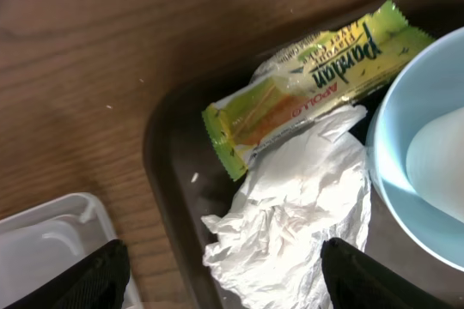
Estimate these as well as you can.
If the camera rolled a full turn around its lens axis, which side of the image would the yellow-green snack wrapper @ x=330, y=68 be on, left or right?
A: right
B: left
A: right

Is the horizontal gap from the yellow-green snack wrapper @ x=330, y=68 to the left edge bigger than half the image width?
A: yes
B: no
A: yes

